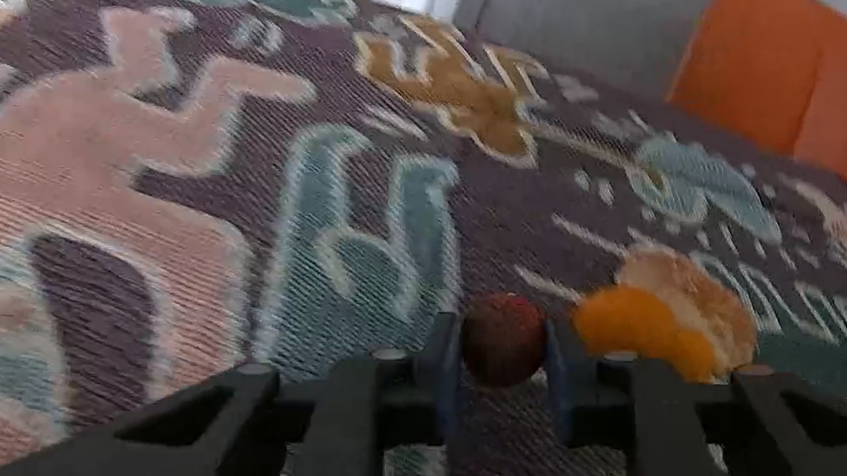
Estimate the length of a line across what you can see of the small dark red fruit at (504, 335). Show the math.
Actual size ≈ 2.2 cm
Edge pixels: (504, 293), (504, 388)
Size in the image = 388 − 293 = 95 px
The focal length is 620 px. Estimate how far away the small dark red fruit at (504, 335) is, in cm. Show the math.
Distance from the camera = focal length × actual size ÷ size in the image = 620 × 2.2 ÷ 95 = 14.4 cm
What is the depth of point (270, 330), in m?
0.163
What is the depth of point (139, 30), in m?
0.276
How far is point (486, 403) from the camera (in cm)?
17.6
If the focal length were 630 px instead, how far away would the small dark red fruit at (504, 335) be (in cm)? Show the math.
Distance from the camera = focal length × actual size ÷ size in the image = 630 × 2.2 ÷ 95 = 14.6 cm
